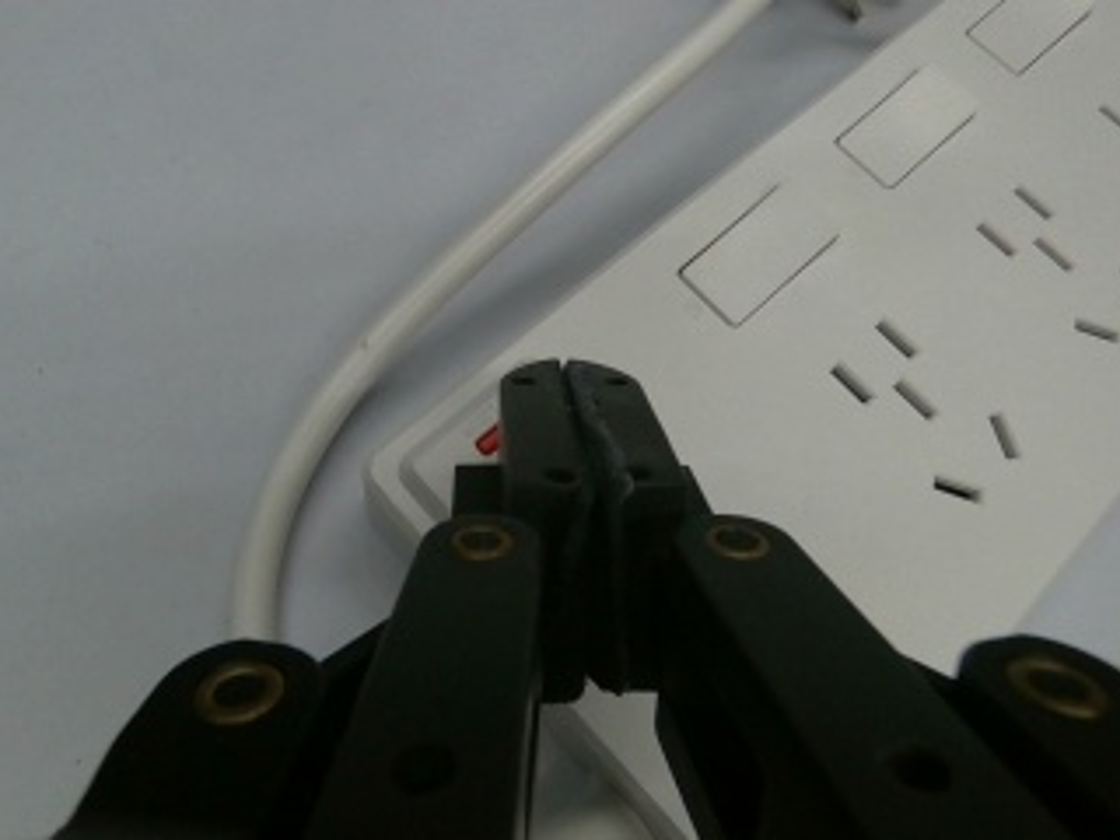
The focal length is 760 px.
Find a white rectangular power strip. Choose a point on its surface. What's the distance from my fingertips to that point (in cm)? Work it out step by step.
Where the fingertips would meet: pixel (576, 470), depth ≈ 11.4 cm
White rectangular power strip: pixel (925, 323), depth ≈ 13.2 cm
Forward = object depth − fingertip depth = 13.2 − 11.4 = 1.8 cm
Right of the fingertips ≈ 6.3 cm
Down from the fingertips ≈ -2.4 cm
Straight-line distance = √(forward² + right² + down²) = √(1.8² + 6.3² + (-2.4)²) = 7.0 cm
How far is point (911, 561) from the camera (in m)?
0.118
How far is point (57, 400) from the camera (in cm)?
13.8
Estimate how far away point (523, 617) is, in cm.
6.4
